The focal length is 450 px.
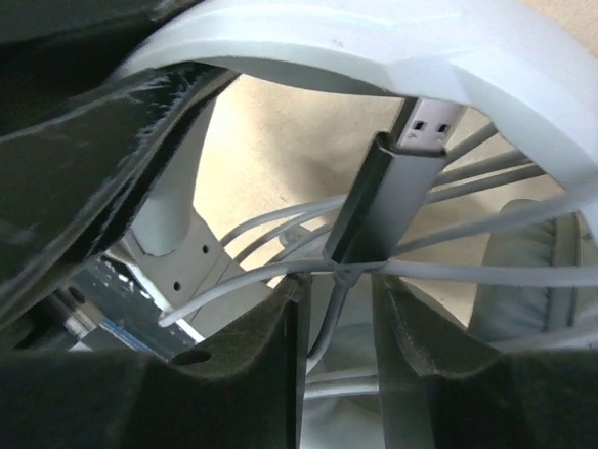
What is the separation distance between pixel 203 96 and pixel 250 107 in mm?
134

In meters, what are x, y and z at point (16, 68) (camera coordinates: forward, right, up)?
(0.085, -0.050, 0.028)

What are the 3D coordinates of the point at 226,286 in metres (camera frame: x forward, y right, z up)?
(0.186, -0.029, -0.025)

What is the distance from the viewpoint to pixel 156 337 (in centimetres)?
37.6

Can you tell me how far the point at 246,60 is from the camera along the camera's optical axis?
9.7 cm

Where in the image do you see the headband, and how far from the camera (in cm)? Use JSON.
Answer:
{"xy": [416, 32], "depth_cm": 7.6}

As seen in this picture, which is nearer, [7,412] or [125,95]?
[7,412]

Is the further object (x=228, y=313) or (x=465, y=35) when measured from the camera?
(x=228, y=313)

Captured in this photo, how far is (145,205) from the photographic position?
15.7 cm

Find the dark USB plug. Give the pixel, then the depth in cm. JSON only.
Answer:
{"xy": [393, 191], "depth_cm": 9.8}

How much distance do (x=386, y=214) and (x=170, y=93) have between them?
54mm

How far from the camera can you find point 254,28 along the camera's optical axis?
3.33 inches

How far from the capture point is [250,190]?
0.273 metres

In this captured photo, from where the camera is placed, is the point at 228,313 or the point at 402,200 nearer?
the point at 402,200

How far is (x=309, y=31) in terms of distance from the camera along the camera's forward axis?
8.0cm

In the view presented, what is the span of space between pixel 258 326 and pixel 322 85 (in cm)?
5.5

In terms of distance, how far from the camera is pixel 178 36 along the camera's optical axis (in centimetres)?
9.5

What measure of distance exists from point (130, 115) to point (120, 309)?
1.054 ft

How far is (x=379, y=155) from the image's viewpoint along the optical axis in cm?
9.3
